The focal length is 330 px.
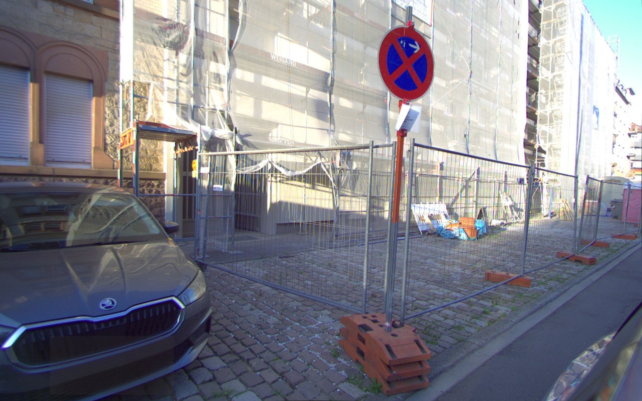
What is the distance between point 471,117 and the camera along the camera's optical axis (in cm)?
1451

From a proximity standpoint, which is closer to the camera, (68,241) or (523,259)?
(68,241)

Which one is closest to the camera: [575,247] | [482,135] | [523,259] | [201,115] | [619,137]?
[523,259]

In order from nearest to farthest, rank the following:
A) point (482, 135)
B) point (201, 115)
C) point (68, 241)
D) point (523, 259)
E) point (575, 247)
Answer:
point (68, 241) < point (523, 259) < point (201, 115) < point (575, 247) < point (482, 135)

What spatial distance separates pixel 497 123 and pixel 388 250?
15668 mm

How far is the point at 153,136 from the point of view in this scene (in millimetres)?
7035

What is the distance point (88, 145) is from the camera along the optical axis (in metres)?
7.11

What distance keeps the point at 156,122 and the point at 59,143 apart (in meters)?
2.24

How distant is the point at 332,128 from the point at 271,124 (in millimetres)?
1906

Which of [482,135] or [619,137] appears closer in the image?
[482,135]

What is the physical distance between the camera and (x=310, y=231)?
10357 mm

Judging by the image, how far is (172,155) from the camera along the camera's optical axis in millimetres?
7901

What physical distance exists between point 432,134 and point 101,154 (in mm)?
12914

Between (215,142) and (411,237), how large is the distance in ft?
21.1

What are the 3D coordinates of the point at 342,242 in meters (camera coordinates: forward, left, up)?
(8.58, -0.67, -1.13)

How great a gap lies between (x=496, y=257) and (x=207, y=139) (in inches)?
270

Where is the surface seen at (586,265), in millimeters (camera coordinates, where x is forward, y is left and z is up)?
(7247, -5904, -1445)

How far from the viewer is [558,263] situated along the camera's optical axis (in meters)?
7.34

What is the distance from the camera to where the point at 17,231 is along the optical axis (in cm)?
350

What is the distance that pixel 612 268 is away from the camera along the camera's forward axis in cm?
705

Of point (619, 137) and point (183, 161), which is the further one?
point (619, 137)

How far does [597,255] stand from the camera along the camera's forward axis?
330 inches

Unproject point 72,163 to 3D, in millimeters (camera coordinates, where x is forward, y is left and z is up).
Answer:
(6957, 5118, 664)
